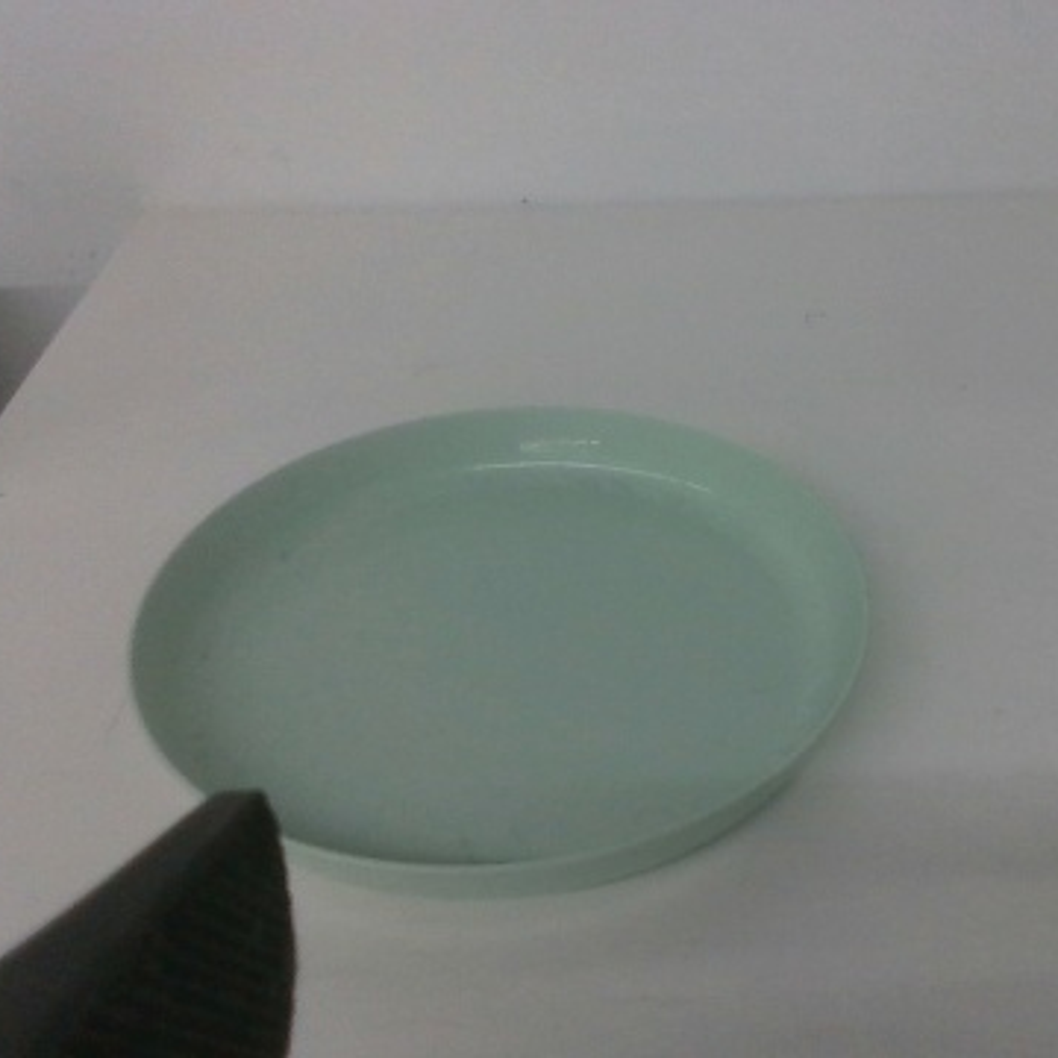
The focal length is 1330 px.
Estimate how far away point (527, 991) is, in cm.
25.7
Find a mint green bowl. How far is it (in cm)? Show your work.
Location: (501, 633)
Endpoints: (133, 663), (861, 639)
Size in the image = sqrt((861 - 133)^2 + (663 - 639)^2) = 728 px
Actual size ≈ 17.6 cm
Distance from the camera = focal length * actual size / size in the image = 1330 * 17.6 / 728 = 32.2 cm
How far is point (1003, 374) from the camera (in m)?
0.465
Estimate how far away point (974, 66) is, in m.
0.567
